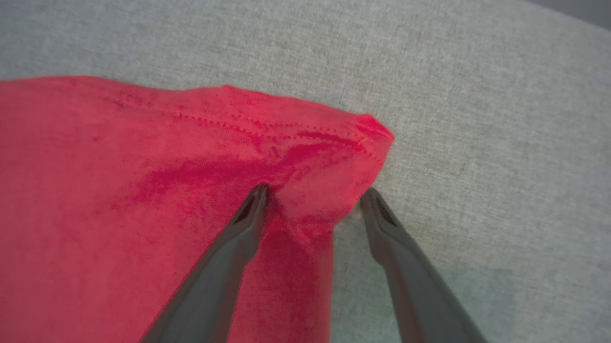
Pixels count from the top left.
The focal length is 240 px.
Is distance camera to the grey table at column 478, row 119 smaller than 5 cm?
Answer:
No
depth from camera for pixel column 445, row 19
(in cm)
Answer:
11.9 cm
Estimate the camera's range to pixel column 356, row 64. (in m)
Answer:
0.119 m
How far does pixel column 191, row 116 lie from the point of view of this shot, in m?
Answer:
0.110 m
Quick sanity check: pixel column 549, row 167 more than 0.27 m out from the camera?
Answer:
No
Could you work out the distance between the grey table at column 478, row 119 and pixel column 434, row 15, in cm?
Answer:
5.9 cm
